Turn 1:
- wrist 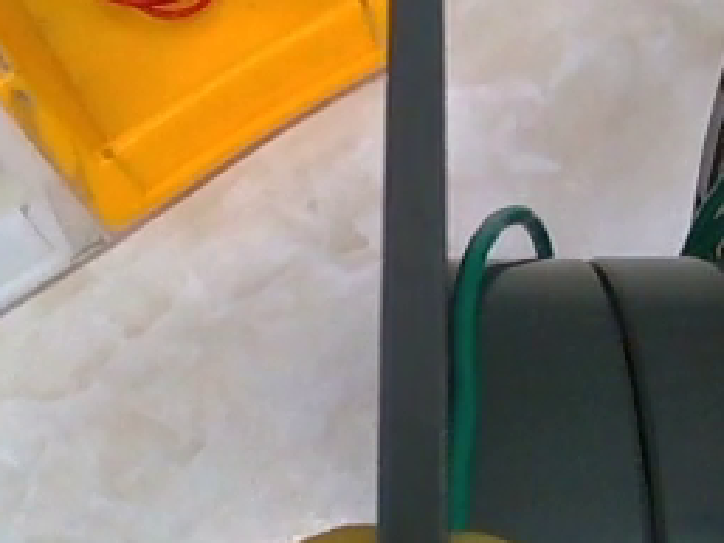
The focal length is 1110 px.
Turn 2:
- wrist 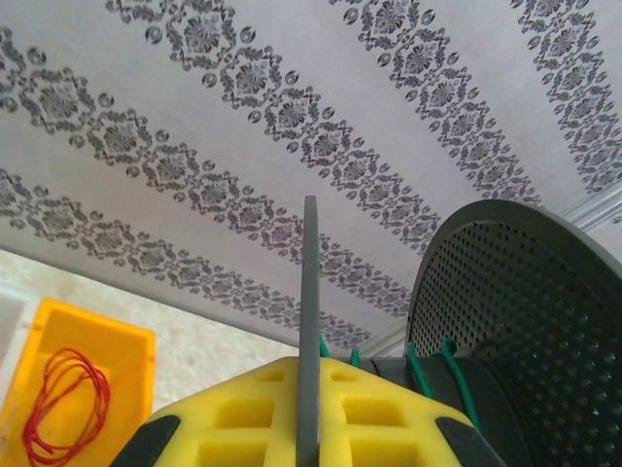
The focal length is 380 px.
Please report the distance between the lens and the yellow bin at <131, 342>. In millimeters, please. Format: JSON {"answer_mm": 417}
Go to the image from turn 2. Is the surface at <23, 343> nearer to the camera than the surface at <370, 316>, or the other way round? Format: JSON {"answer": "surface at <23, 343>"}
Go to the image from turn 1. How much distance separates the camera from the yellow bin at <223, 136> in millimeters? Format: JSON {"answer_mm": 350}
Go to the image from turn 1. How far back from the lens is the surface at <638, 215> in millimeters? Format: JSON {"answer_mm": 376}
